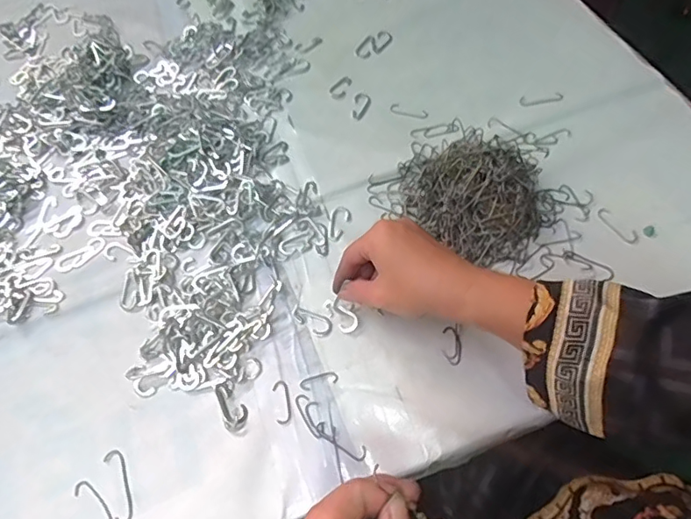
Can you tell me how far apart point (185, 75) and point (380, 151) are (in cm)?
25.8

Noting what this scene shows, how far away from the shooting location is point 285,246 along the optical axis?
483mm

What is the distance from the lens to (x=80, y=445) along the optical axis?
408 mm

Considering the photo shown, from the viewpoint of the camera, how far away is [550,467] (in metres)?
0.465

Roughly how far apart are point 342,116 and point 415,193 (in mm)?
140

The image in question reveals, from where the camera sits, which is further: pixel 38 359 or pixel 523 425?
pixel 38 359

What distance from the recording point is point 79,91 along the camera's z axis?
0.558m

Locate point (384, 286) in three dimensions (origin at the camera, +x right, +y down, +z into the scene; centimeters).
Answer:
(2.8, 1.9, 36.7)

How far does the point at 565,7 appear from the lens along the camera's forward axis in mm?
613

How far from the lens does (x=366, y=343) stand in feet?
1.418

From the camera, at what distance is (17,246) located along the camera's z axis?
506 millimetres

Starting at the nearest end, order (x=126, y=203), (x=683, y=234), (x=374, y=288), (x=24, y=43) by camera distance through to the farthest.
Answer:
(x=374, y=288) < (x=683, y=234) < (x=126, y=203) < (x=24, y=43)

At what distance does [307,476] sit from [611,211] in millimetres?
358

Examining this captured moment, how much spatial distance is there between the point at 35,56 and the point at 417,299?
0.605 metres

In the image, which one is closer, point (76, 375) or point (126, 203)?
point (76, 375)

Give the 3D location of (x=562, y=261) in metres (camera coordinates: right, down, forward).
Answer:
(0.193, 0.002, 0.459)

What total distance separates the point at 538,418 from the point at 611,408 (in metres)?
0.073

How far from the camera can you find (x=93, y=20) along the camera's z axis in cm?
68.3

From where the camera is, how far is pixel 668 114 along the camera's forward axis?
1.741ft

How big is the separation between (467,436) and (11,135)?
572 mm

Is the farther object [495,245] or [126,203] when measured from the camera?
[126,203]

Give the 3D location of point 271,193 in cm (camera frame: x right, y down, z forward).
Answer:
(-7.3, -6.5, 50.7)

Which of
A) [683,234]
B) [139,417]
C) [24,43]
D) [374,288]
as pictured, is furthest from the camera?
[24,43]
